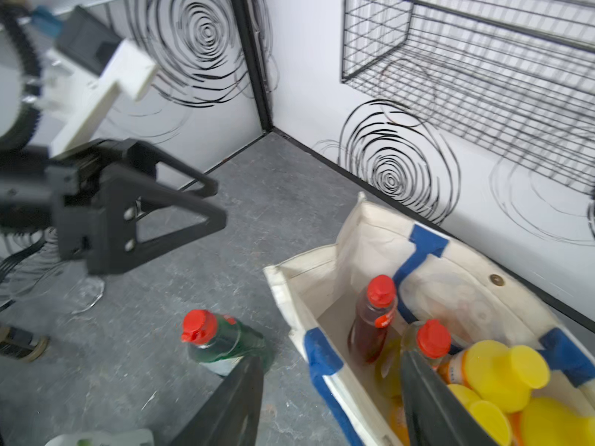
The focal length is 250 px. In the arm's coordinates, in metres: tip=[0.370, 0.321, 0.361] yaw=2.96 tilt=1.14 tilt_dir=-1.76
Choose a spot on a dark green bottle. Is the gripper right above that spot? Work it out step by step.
Dark green bottle: at (220, 339)
Spot straight below the gripper: (331, 400)
Error right in the image: about -0.120 m
Error up in the image: about 0.054 m
Image right, in the arm's axes = (cos(yaw), sin(yaw)) = (cos(2.96), sin(2.96)) = (-0.984, 0.181)
Image up, in the arm's axes = (-sin(yaw), cos(yaw)) = (-0.181, -0.984)
Move = error right * image right + error up * image up = -0.120 * (-0.984, 0.181) + 0.054 * (-0.181, -0.984) = (0.108, -0.075) m
Goal = tip + move = (0.370, 0.321) + (0.108, -0.075) = (0.478, 0.246) m
Distance to move = sqrt(0.108^2 + (-0.075)^2) = 0.131 m
Lined up (within 0.02 m)? 0.131 >= 0.02, so no
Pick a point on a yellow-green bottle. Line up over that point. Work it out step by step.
Yellow-green bottle: at (432, 339)
Spot straight below the gripper: (331, 400)
Error right in the image: about 0.096 m
Error up in the image: about 0.046 m
Image right, in the arm's axes = (cos(yaw), sin(yaw)) = (cos(2.96), sin(2.96)) = (-0.984, 0.181)
Image up, in the arm's axes = (-sin(yaw), cos(yaw)) = (-0.181, -0.984)
Move = error right * image right + error up * image up = 0.096 * (-0.984, 0.181) + 0.046 * (-0.181, -0.984) = (-0.103, -0.028) m
Goal = tip + move = (0.370, 0.321) + (-0.103, -0.028) = (0.267, 0.293) m
Distance to move = sqrt((-0.103)^2 + (-0.028)^2) = 0.107 m
Lined up already (within 0.02 m)? 0.107 >= 0.02, so no
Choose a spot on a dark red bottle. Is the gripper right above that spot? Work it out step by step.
Dark red bottle: at (373, 323)
Spot straight below the gripper: (331, 400)
Error right in the image: about 0.049 m
Error up in the image: about 0.073 m
Image right, in the arm's axes = (cos(yaw), sin(yaw)) = (cos(2.96), sin(2.96)) = (-0.984, 0.181)
Image up, in the arm's axes = (-sin(yaw), cos(yaw)) = (-0.181, -0.984)
Move = error right * image right + error up * image up = 0.049 * (-0.984, 0.181) + 0.073 * (-0.181, -0.984) = (-0.061, -0.063) m
Goal = tip + move = (0.370, 0.321) + (-0.061, -0.063) = (0.309, 0.258) m
Distance to move = sqrt((-0.061)^2 + (-0.063)^2) = 0.088 m
Lined up (within 0.02 m)? 0.088 >= 0.02, so no
